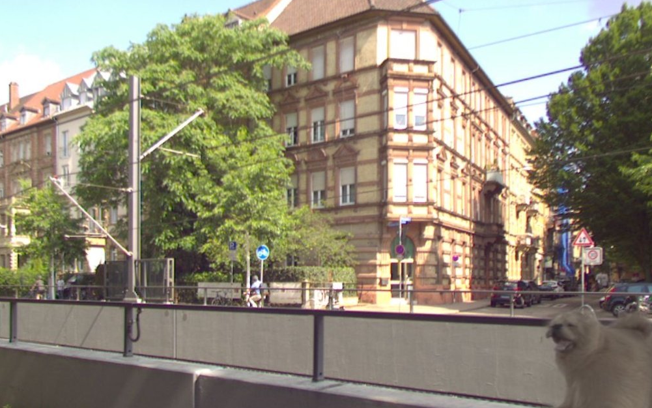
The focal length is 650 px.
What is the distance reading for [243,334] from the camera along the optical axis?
1507 centimetres

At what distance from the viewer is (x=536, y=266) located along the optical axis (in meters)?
71.4

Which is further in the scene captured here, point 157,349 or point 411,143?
point 411,143

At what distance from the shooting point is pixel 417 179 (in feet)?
116

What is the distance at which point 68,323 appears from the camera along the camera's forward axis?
1978 cm

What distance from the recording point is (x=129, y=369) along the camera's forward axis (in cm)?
1770

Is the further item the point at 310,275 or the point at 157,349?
the point at 310,275

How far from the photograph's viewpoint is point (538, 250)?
218 feet

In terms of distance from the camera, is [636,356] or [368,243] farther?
[368,243]

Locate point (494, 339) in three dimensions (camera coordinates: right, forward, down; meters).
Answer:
(2.94, 11.35, 2.30)

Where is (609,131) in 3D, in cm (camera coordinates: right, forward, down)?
(1696, 4067, -409)

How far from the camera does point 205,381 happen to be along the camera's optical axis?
15788 mm

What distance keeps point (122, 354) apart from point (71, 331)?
2578 mm

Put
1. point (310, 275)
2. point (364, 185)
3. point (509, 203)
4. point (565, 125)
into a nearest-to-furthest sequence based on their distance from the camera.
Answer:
point (310, 275) → point (364, 185) → point (565, 125) → point (509, 203)

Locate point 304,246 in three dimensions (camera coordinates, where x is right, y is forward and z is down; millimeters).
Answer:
(-1130, 33334, 2107)

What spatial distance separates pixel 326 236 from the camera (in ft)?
124

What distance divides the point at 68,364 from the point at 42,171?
43.4 m

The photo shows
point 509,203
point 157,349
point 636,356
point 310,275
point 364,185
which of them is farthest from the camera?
point 509,203

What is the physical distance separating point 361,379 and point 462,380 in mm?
2229

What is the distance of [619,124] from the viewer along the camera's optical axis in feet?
133

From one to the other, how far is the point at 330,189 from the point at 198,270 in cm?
910

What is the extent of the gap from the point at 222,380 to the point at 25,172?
2039 inches

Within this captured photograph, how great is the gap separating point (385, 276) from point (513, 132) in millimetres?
30506
